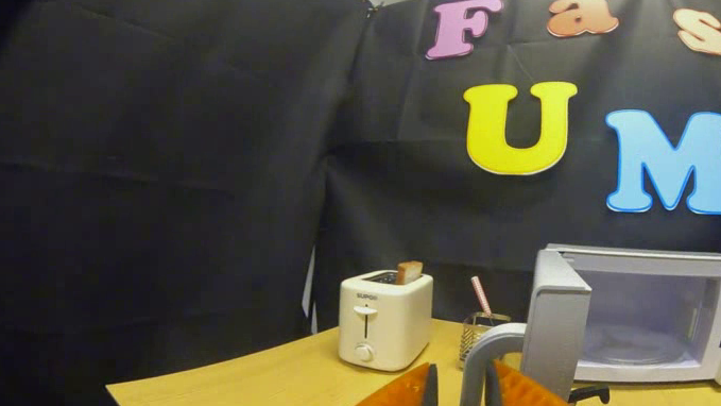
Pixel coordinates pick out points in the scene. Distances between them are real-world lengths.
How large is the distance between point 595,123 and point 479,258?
498 mm

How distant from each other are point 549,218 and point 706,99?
583mm

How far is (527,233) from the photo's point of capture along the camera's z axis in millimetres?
764

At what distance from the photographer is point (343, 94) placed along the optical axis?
45.17 inches

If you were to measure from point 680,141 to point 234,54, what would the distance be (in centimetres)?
115.0

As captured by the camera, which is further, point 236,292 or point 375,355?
point 236,292

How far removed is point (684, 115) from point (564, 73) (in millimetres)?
352

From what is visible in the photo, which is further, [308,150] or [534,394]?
[308,150]

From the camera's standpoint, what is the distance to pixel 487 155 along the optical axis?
2.775 ft

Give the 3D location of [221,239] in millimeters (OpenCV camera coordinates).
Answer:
(-356, 95, 826)

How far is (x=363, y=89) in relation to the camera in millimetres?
1116

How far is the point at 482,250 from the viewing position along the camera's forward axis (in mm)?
826

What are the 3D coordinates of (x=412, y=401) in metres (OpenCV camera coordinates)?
(0.013, 0.079, 0.103)

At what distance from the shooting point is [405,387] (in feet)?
0.375

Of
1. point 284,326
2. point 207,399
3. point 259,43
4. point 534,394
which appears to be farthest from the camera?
point 284,326

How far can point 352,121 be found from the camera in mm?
1111

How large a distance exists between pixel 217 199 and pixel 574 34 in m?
1.105

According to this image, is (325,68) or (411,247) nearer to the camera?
(411,247)

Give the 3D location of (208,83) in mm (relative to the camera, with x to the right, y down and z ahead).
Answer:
(-403, -337, 771)

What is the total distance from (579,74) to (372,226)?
2.520 feet

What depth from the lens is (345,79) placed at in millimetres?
1150

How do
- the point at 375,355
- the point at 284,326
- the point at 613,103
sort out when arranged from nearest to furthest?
the point at 375,355 < the point at 613,103 < the point at 284,326

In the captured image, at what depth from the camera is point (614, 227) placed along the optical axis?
2.084 feet
